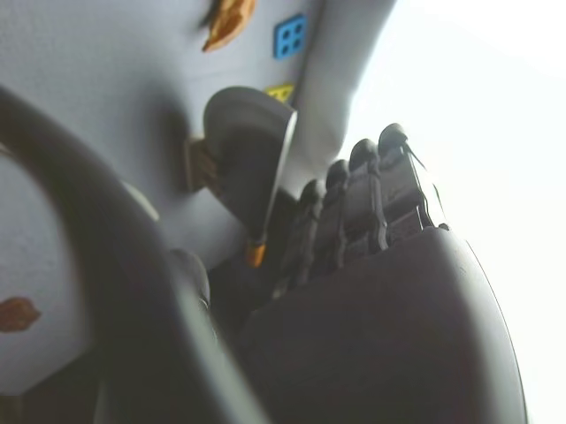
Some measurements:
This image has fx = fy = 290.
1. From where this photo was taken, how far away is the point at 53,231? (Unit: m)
0.319m
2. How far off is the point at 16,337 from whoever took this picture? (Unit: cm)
41.4cm
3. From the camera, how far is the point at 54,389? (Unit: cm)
59.1cm
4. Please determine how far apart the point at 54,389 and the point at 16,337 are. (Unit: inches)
10.8in
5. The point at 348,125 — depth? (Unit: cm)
44.6cm
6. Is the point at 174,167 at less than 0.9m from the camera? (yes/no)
Yes
